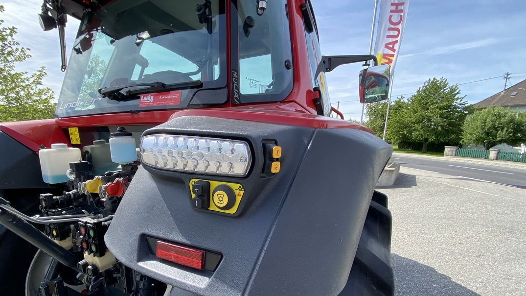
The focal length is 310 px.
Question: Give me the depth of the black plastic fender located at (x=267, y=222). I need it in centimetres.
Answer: Approximately 79cm.

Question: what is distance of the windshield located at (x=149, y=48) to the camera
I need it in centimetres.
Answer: It's 157cm away.

